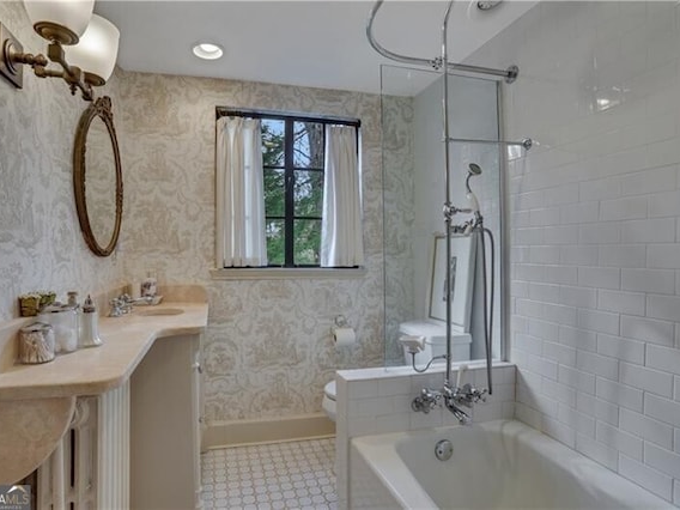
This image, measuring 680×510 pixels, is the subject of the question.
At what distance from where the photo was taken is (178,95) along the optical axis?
263cm

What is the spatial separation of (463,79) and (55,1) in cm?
173

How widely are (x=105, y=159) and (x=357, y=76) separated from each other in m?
1.54

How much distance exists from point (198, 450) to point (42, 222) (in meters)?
1.22

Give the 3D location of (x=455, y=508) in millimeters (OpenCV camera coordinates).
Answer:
(474, 1039, 1716)

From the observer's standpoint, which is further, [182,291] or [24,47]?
[182,291]

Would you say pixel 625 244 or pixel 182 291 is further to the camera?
pixel 182 291

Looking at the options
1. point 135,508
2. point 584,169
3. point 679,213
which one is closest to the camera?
point 679,213

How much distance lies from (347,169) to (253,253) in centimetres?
87

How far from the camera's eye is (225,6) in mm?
1851

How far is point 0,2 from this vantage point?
1.22 m

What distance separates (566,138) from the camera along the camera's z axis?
5.52ft

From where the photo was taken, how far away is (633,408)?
4.62ft

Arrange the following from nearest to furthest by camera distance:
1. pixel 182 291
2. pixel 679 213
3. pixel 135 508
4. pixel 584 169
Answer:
pixel 679 213 < pixel 584 169 < pixel 135 508 < pixel 182 291

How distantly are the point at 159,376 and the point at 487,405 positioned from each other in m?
1.50

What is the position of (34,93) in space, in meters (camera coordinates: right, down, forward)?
(-1.04, -0.55, 1.42)

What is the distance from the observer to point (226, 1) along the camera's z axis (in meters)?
1.82

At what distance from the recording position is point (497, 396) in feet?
6.33

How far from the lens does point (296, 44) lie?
222cm

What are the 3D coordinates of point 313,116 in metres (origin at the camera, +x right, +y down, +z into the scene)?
(-0.19, -0.96, 2.91)

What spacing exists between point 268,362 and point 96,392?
1755 millimetres

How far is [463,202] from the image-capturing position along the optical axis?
214cm

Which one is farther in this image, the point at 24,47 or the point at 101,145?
the point at 101,145
